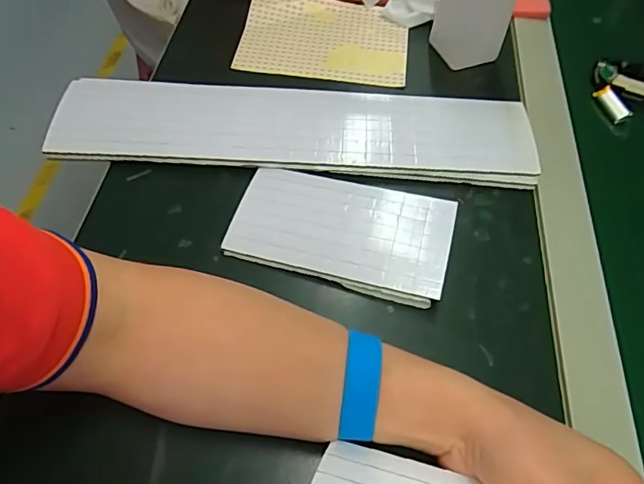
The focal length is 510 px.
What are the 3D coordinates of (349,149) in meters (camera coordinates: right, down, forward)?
(0.023, -0.077, 0.427)

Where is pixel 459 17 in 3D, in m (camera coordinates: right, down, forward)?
(0.132, -0.217, 0.492)

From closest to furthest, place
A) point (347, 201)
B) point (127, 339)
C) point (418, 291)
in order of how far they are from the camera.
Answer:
point (127, 339) < point (418, 291) < point (347, 201)

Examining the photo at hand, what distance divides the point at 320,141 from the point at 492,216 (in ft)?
0.507

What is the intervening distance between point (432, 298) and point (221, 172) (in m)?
0.201

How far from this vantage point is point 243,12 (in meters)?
0.546

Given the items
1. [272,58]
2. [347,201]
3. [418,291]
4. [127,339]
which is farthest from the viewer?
[272,58]

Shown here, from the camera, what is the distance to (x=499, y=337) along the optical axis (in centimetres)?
35.8

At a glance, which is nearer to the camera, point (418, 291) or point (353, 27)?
point (418, 291)

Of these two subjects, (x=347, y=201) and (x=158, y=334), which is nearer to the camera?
(x=158, y=334)

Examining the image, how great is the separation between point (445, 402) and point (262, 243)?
6.97 inches

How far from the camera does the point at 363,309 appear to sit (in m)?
0.371

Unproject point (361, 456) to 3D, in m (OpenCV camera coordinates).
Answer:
(0.022, 0.119, 0.283)

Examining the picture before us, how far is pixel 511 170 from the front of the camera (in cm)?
42.5

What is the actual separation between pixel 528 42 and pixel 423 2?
152mm

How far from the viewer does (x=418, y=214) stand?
0.390 meters

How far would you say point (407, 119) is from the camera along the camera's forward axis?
0.449 m

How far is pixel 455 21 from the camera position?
49.7cm

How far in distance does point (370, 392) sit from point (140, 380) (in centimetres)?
12.7

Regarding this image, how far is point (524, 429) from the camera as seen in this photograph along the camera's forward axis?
249mm

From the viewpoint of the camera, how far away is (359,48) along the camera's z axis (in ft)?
1.725

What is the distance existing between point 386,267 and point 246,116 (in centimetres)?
18.5

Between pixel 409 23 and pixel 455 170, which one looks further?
pixel 409 23
